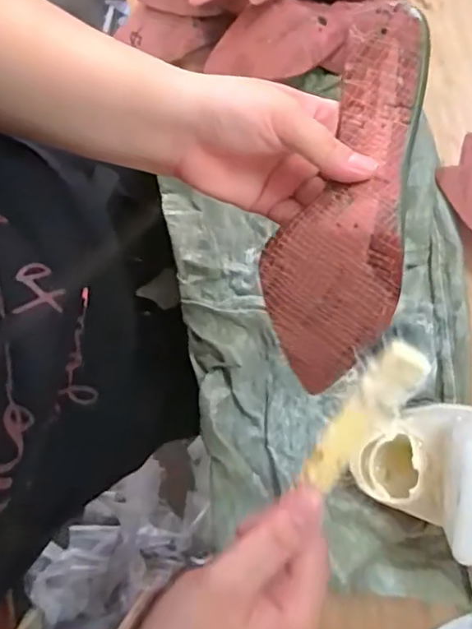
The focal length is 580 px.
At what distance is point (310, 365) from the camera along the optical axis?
362 millimetres

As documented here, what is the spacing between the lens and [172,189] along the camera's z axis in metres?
0.643

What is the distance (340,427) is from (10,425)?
14.4cm

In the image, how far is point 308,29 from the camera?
0.561 meters

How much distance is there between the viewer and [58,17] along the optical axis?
33.5 centimetres

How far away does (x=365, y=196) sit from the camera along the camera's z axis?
298 millimetres

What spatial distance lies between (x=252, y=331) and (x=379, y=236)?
32.0 cm

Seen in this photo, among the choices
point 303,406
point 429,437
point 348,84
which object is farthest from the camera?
point 303,406

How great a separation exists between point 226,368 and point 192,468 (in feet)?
2.374

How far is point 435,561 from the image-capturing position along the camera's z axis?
0.578 m

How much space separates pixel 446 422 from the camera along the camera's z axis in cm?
54.7

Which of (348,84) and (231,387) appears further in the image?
(231,387)

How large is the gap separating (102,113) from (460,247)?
16.19 inches

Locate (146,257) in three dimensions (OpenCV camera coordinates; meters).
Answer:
(-0.092, -0.065, 0.639)

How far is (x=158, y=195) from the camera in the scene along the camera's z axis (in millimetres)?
647

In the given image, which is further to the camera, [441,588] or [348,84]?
[441,588]

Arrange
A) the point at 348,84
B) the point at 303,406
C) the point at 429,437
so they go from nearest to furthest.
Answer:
the point at 348,84
the point at 429,437
the point at 303,406

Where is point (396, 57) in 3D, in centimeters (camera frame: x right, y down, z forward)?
(9.2, -14.8, 31.0)

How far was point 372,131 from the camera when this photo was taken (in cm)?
31.5

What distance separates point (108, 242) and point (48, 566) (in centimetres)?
87.0

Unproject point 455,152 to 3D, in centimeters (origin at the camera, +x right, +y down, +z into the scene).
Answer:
(24.3, -18.0, 60.0)

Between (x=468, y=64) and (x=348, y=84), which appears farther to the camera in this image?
(x=468, y=64)

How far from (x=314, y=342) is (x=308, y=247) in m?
0.063
